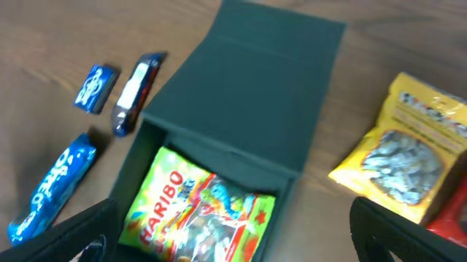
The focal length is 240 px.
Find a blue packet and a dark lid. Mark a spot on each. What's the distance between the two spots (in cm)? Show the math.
Blue packet: pixel (52, 193), depth ≈ 33.8 cm
Dark lid: pixel (238, 99), depth ≈ 30.4 cm
Difference across the image ≈ 29.7 cm
Depth difference = 33.8 - 30.4 = 3.4 cm
Distance = √(difference across the image² + depth difference²) = √(29.7² + 3.4²) = 29.9 cm
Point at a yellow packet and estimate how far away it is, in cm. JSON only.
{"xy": [395, 169], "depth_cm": 28.0}
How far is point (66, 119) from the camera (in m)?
0.399
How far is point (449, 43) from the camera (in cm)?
32.4
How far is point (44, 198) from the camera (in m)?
0.336
